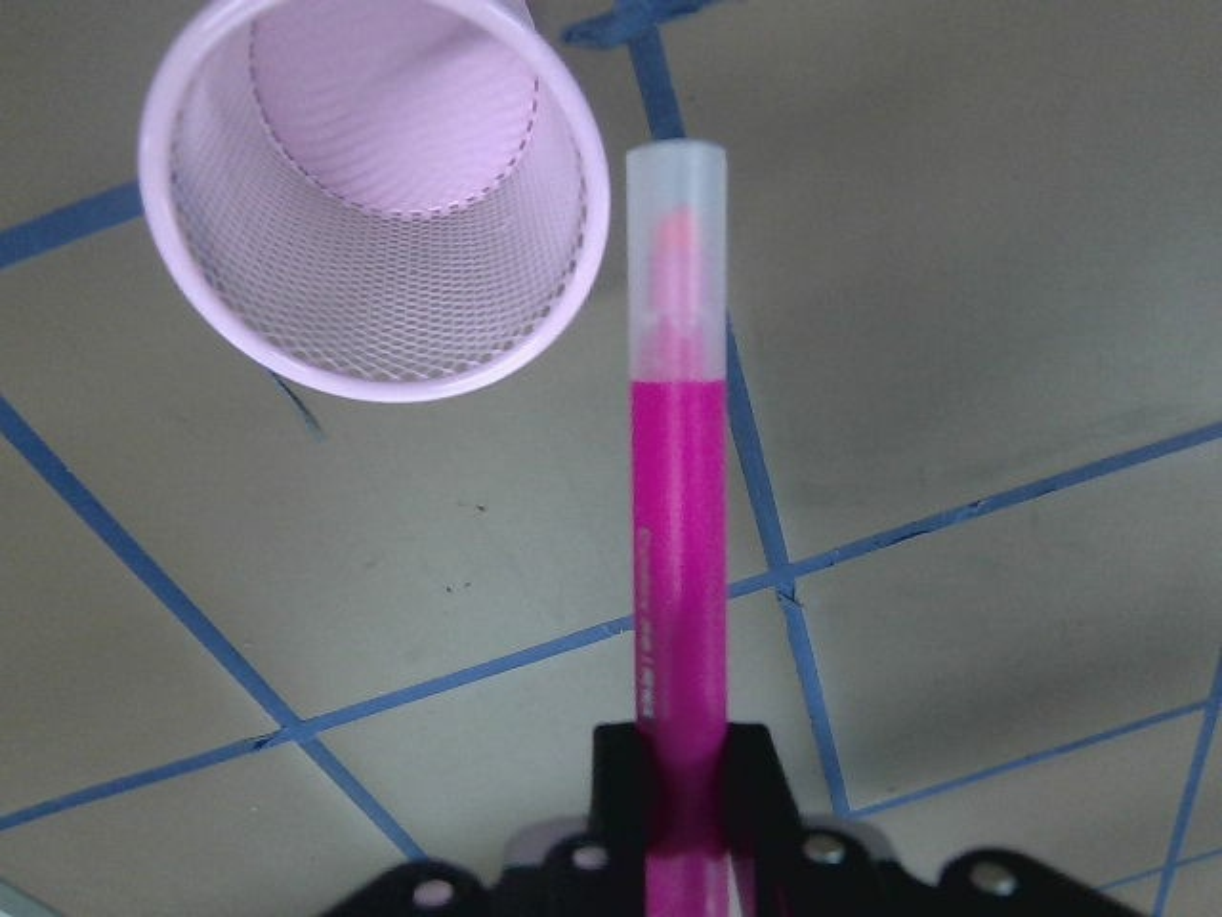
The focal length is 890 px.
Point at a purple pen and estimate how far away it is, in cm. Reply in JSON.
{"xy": [676, 176], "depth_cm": 13.5}
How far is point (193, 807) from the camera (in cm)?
44.3
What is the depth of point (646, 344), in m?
0.139
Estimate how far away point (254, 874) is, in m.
0.489
